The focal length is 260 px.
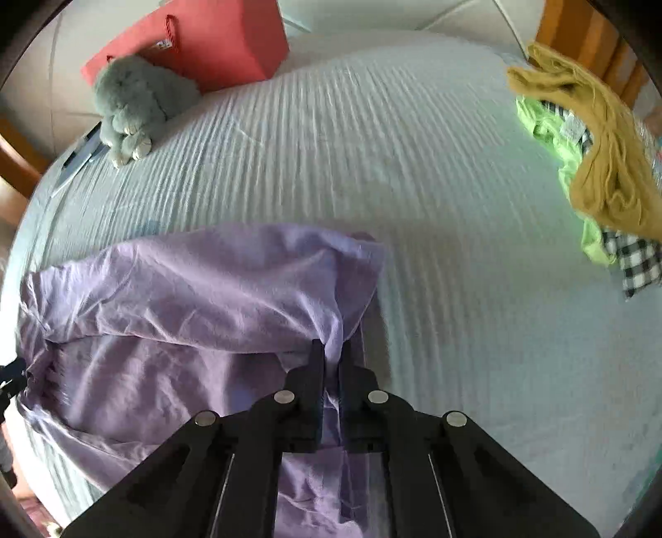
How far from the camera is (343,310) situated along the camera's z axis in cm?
12.2

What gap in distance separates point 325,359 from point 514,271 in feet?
0.414

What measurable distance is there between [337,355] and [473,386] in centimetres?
8.0

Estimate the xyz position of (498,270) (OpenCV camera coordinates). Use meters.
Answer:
(0.102, -0.007, 0.131)

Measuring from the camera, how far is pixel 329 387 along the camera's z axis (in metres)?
0.101

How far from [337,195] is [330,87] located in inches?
5.57

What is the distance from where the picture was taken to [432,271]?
13.5cm

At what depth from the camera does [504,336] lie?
0.392ft

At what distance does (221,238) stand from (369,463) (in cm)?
14.7

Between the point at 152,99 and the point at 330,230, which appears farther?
the point at 152,99

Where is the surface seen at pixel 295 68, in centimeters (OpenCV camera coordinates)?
(-4.2, -25.1, 22.0)

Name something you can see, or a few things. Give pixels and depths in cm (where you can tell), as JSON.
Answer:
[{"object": "pale blue ribbed bedspread", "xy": [414, 207], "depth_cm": 14.8}, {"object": "grey plush toy", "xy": [137, 104]}, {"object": "lilac garment", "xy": [174, 315], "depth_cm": 12.6}, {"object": "red paper bag", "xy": [207, 42]}]

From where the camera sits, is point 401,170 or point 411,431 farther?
point 401,170

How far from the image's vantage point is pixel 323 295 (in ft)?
0.383

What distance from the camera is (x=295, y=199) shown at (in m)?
0.158

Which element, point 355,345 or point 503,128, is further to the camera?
point 503,128

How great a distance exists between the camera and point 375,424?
0.227 ft

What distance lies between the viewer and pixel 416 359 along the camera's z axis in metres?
0.122
